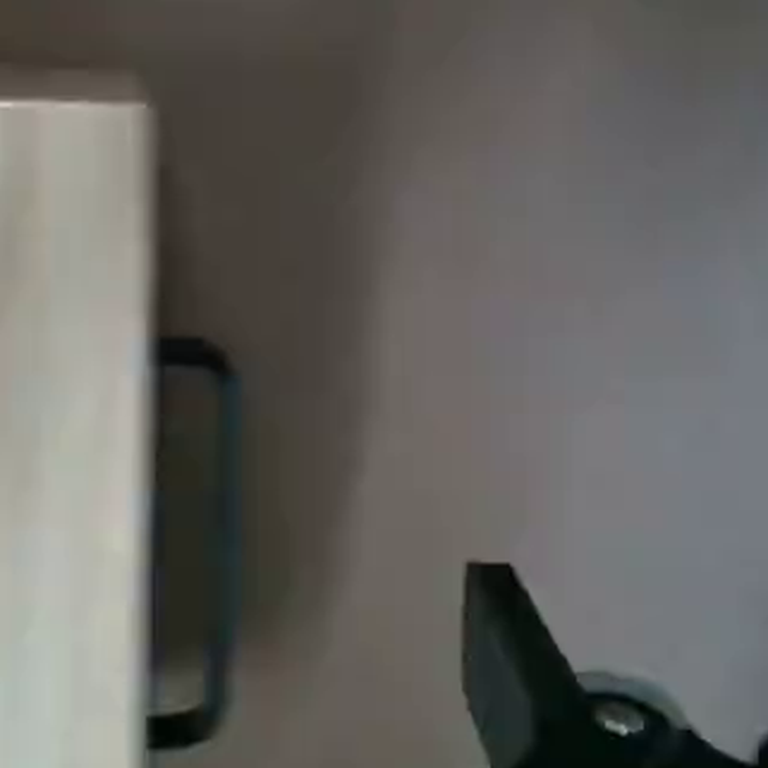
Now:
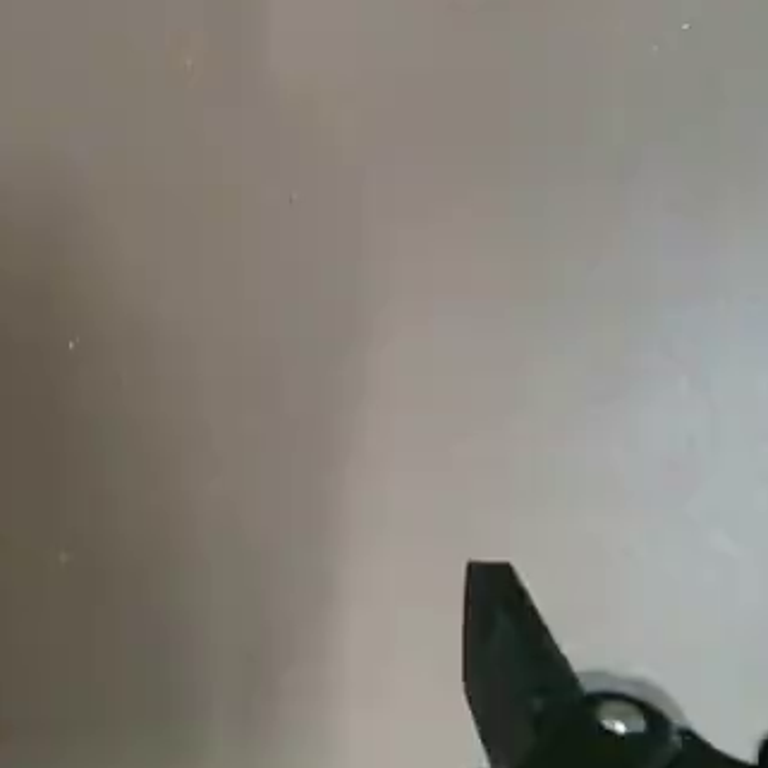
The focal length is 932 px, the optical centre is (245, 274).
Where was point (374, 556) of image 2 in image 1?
[549, 526]
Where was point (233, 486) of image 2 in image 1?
[484, 482]
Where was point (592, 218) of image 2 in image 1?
[706, 364]
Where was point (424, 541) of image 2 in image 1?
[577, 522]
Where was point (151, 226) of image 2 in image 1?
[473, 341]
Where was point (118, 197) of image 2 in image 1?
[459, 324]
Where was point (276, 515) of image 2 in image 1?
[503, 499]
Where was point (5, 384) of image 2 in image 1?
[378, 414]
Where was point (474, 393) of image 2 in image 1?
[622, 448]
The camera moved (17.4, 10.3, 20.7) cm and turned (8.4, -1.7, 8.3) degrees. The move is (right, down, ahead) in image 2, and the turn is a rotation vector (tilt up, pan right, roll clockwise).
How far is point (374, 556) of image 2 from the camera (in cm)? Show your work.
Same point in image 1: (549, 526)
Lens distortion: small
Corrected for the turn = (549, 526) rotated by (-8.4, 1.7, -8.3) degrees = (641, 630)
Disparity in x = 641 - 374 = 267 px
Pixels from centre = 641 - 245 = 396 px
Depth = (focal length · move right - pixels from centre · move ahead) / disparity = (932 · 17.4 - 396 · 20.7) / 267 = (16216.8 - 8197.2) / 267 = 8019.6 / 267 = 30.0 cm
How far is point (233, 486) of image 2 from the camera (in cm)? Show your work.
Same point in image 1: (484, 482)
Lens distortion: small
Corrected for the turn = (484, 482) rotated by (-8.4, 1.7, -8.3) degrees = (564, 592)
Disparity in x = 564 - 233 = 331 px
Pixels from centre = 564 - 245 = 319 px
Depth = (focal length · move right - pixels from centre · move ahead) / disparity = (932 · 17.4 - 319 · 20.7) / 331 = (16216.8 - 6603.3) / 331 = 9613.5 / 331 = 29.0 cm
